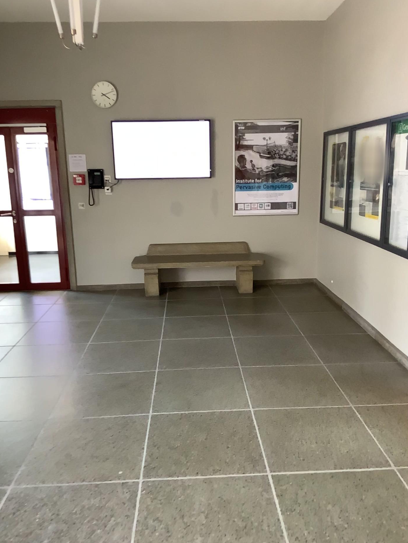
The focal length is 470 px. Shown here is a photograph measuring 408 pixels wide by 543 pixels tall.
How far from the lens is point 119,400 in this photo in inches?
133

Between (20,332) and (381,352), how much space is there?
346 centimetres

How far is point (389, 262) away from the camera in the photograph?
4.11m

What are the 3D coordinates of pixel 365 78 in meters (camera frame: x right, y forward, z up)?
(1.52, 4.39, 1.82)

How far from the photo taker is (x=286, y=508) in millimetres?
2292

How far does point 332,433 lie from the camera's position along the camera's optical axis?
2895mm

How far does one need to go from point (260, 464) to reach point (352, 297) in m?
2.70

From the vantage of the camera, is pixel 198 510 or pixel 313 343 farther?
pixel 313 343

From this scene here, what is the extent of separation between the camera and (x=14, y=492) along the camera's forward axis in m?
2.46

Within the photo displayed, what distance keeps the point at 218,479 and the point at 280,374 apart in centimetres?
135

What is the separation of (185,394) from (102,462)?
0.89 m

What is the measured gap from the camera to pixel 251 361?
156 inches

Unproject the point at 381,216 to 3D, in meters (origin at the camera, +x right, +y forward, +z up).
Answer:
(1.59, 4.22, 0.50)

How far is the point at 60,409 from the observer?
10.7ft

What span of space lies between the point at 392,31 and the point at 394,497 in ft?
11.6

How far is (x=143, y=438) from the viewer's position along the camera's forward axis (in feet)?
9.52

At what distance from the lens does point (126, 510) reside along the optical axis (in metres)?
2.31

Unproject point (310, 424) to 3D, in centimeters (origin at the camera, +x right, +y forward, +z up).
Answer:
(68, 300, -97)

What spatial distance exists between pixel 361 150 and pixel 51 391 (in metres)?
3.51
